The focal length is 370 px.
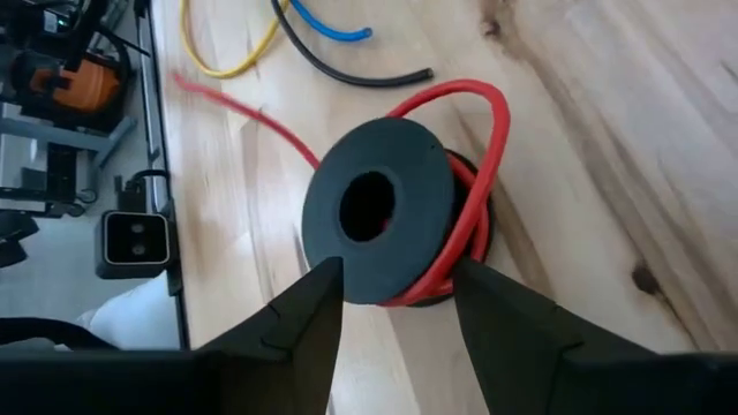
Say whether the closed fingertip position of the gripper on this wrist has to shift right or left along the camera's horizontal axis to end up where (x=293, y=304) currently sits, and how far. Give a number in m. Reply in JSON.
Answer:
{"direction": "left", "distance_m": 0.025}

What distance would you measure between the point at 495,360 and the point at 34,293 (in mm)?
3856

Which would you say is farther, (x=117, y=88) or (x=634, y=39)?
(x=117, y=88)

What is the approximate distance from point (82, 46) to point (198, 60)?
0.41m

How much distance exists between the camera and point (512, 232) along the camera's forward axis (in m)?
0.14

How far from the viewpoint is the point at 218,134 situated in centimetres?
28.5

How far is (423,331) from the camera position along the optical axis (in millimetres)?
157

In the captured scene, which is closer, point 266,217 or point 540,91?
point 540,91

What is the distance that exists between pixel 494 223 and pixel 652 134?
2.21 inches

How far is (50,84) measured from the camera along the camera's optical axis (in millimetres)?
2393

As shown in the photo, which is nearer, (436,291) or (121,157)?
(436,291)

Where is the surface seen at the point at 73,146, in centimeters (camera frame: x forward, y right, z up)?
(278.2, -222.9, 43.6)

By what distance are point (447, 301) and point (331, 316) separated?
0.08 m

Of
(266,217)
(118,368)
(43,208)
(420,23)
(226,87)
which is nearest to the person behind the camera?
(118,368)

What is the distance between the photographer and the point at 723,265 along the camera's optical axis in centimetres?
9.9

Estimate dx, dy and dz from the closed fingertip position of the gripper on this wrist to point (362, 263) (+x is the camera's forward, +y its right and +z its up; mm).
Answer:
(21, -12, -2)

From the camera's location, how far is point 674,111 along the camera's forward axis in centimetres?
10.9

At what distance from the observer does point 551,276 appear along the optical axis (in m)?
0.13

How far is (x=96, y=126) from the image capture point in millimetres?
2677

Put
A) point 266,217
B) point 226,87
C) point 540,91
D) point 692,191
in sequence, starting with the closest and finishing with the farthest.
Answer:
point 692,191 → point 540,91 → point 266,217 → point 226,87

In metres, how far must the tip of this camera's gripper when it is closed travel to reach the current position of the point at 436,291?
0.02

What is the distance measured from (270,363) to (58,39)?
2.399 feet

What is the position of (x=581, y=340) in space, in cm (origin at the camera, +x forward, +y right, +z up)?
(5.9, 3.4, -2.2)

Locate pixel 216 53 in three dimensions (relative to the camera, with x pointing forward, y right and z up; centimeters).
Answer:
(30.0, -12.3, 12.3)

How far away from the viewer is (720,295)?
0.326 ft

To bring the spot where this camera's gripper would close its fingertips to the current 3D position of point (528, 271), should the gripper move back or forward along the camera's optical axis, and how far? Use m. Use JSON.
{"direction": "forward", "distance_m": 0.023}

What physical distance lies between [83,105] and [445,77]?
10.293 feet
